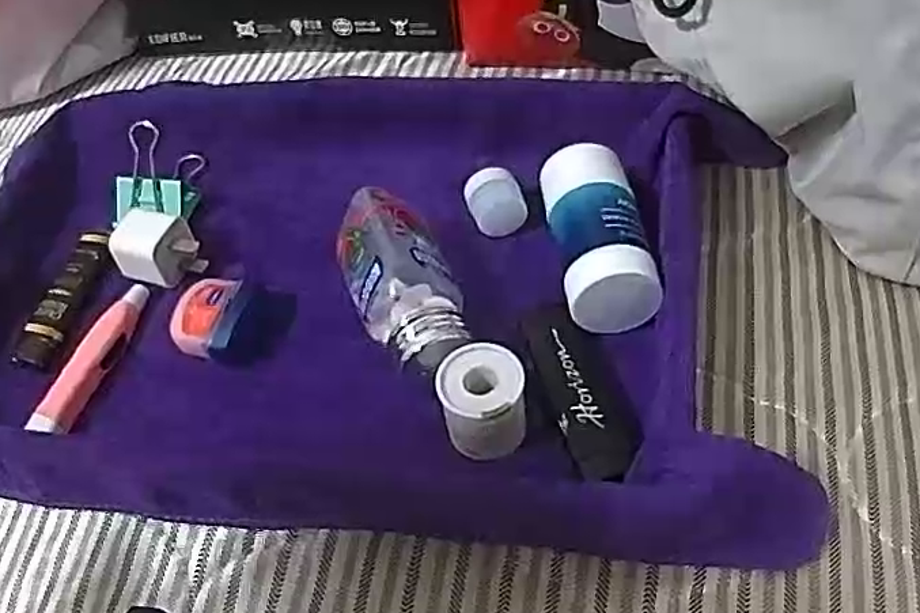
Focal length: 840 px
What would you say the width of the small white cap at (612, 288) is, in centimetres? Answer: 3.4 centimetres
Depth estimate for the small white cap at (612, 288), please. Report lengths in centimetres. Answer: 30.3 centimetres
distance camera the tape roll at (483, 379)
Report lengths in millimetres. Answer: 287 millimetres
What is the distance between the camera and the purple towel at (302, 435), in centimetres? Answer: 30.5 centimetres
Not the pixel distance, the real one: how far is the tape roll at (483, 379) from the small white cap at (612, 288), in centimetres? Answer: 5.8 centimetres
